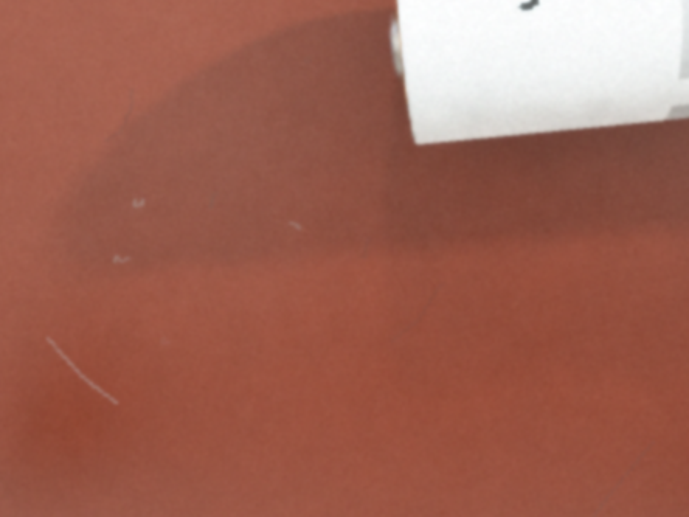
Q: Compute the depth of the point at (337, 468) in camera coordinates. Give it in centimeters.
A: From the viewpoint of this photo, the point at (337, 468) is 11.7 cm away.
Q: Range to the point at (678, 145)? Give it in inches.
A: Relative to the camera, the point at (678, 145) sits at a depth of 4.0 in.
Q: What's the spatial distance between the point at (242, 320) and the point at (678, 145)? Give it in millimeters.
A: Straight-line distance, the point at (242, 320) to the point at (678, 145): 59 mm.
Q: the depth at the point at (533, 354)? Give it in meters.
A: Relative to the camera, the point at (533, 354) sits at a depth of 0.110 m.
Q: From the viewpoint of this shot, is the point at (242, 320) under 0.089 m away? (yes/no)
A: no
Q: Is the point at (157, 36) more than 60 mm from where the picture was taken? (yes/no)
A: yes
